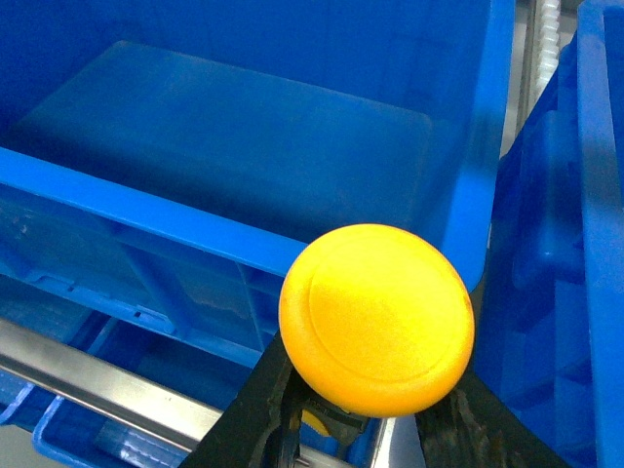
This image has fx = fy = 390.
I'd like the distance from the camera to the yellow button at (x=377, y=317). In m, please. 0.070m.
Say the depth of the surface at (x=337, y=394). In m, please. 0.066m.
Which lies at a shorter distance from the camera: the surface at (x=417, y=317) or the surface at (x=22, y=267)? The surface at (x=417, y=317).
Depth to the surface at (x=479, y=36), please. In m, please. 0.254m.
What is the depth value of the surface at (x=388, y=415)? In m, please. 0.067m.
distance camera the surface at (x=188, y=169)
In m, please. 0.390m.
